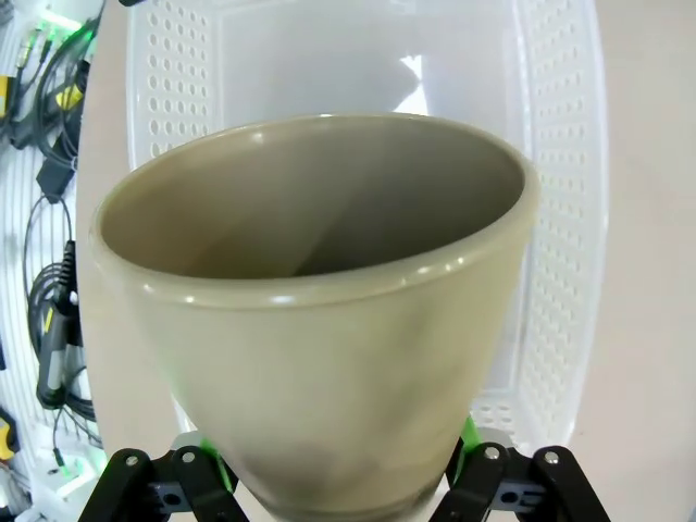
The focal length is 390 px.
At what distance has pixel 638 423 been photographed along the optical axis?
0.231 metres

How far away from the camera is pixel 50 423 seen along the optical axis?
512 mm

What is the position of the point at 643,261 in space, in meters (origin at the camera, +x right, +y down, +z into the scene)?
(0.203, -0.010, 0.220)

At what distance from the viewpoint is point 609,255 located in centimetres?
22.4

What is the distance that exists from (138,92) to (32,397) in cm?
65.6

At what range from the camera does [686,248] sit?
0.212 metres

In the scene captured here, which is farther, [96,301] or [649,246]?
[96,301]

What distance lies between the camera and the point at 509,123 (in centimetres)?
22.7

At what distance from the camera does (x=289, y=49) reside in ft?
0.795

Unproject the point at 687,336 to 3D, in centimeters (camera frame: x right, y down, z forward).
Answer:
(25.7, 4.6, 21.8)

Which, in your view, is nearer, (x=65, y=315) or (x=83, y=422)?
(x=65, y=315)

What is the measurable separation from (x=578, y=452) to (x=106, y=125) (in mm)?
457

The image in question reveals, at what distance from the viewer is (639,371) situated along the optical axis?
228mm

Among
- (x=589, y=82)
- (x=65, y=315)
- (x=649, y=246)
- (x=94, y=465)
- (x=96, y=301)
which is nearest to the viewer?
(x=589, y=82)

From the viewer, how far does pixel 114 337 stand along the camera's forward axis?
291mm

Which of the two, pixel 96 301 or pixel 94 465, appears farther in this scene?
pixel 94 465

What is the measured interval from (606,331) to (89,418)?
2.134ft

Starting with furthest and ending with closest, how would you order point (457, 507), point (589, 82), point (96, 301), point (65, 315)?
point (65, 315) > point (96, 301) > point (589, 82) > point (457, 507)

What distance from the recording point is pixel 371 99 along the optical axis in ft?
0.783

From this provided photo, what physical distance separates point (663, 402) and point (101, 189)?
483 mm

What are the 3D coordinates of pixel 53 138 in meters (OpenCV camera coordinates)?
(-0.403, -0.187, 0.411)

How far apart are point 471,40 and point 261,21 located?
15.0cm

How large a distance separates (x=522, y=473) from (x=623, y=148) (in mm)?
236
